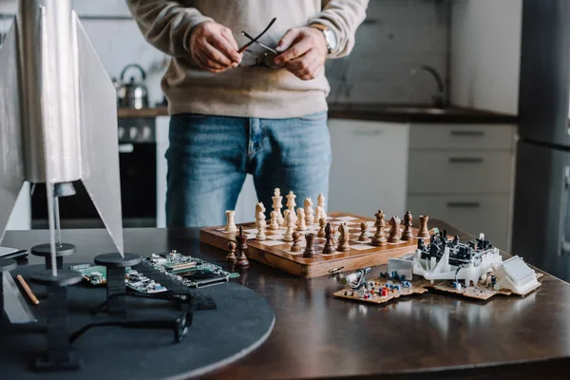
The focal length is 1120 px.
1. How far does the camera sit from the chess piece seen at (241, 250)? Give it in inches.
80.8 in
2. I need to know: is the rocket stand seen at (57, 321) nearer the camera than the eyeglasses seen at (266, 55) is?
Yes
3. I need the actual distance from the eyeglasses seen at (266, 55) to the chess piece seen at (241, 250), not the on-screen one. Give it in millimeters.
666 mm
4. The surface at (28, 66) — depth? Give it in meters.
1.653 m
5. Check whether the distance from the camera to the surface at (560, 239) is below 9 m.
Yes
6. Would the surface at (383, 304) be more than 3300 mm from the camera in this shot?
No
